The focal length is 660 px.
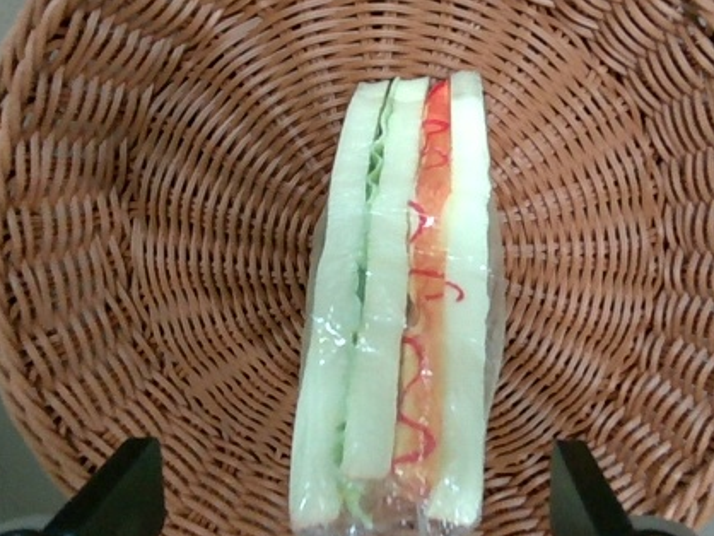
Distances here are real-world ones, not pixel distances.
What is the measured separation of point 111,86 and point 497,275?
15.7 centimetres

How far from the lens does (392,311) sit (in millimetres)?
180

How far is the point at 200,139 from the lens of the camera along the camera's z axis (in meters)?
0.26

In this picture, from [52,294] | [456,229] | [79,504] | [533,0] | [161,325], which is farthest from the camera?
[161,325]

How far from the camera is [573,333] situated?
0.856ft

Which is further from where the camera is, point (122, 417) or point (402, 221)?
point (122, 417)

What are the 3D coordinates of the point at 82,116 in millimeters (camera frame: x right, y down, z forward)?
(-99, -55, 246)

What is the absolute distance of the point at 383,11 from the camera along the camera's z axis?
0.805 feet

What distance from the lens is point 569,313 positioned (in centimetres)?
25.8

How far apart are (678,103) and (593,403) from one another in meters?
0.13

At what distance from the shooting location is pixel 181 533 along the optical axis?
26.8 centimetres

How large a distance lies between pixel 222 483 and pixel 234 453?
0.01 meters

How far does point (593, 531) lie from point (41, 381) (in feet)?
0.70

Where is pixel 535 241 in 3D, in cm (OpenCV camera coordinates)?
(7.0, -1.0, 25.3)

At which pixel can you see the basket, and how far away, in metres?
(117, 193), 0.273 metres

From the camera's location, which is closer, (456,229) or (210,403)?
(456,229)

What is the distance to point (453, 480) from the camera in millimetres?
164

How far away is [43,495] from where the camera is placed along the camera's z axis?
0.33 metres

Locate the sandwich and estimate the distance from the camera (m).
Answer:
(398, 314), 0.180 m
